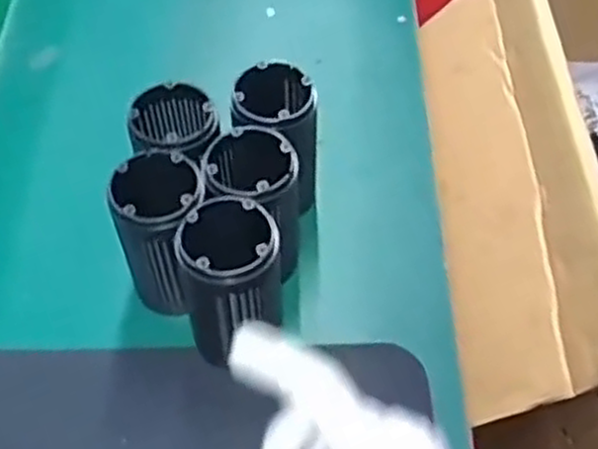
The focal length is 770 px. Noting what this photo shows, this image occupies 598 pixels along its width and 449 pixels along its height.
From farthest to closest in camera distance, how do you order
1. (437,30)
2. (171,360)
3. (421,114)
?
1. (437,30)
2. (421,114)
3. (171,360)

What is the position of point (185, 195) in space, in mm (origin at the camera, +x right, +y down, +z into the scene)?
(-62, -16, 419)

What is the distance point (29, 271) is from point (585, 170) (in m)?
0.392

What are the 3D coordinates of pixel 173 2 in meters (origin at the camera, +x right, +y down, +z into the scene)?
(-0.111, -0.196, 0.678)

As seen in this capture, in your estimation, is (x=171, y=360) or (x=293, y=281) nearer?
(x=171, y=360)

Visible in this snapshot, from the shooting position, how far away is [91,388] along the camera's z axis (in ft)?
1.478

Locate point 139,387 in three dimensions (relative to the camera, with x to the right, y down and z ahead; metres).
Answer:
(-0.094, 0.096, 0.455)

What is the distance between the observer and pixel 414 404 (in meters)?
0.460

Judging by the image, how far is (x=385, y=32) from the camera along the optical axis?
2.117 ft

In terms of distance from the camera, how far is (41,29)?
64.3 cm

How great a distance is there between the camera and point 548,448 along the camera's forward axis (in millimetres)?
548

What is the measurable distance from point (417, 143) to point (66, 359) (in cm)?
28.9

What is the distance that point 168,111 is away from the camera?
1.498ft

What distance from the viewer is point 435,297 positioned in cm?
48.6

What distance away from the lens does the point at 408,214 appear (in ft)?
1.740

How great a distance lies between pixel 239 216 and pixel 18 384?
0.542 feet

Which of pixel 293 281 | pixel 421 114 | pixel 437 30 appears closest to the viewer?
pixel 293 281

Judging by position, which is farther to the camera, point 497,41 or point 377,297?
point 497,41

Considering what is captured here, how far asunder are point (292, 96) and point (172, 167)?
9.1cm

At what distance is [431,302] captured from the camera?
48.4cm

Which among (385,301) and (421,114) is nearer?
(385,301)

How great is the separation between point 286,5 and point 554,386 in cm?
39.4

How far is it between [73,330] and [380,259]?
0.231 m
